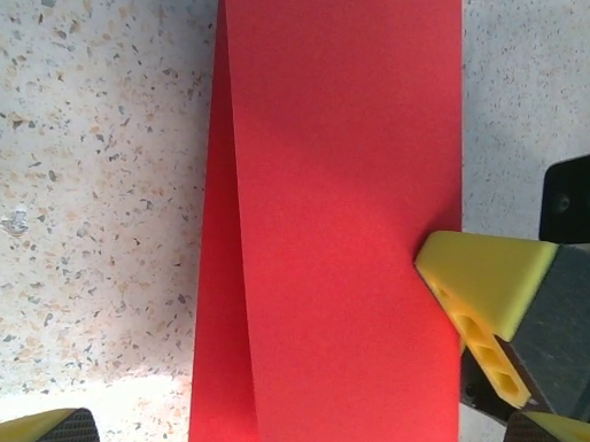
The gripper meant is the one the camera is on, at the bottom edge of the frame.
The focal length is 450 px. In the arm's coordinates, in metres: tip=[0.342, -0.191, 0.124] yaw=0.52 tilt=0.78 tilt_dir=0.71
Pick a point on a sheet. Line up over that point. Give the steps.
Sheet: pixel (339, 223)
Going straight down, the gripper lands at: (94, 286)
Error right in the image: about 0.043 m
Error up in the image: about 0.033 m
Image right, in the arm's axes = (cos(yaw), sin(yaw)) = (cos(0.52), sin(0.52)) = (0.868, 0.497)
Image up, in the arm's axes = (-sin(yaw), cos(yaw)) = (-0.497, 0.868)
Move = error right * image right + error up * image up = 0.043 * (0.868, 0.497) + 0.033 * (-0.497, 0.868) = (0.021, 0.050) m
Target = tip + move = (0.342, -0.191) + (0.021, 0.050) = (0.363, -0.141) m
Distance to move = sqrt(0.021^2 + 0.050^2) = 0.054 m
Lined up to begin with (within 0.02 m)? 0.054 >= 0.02, so no
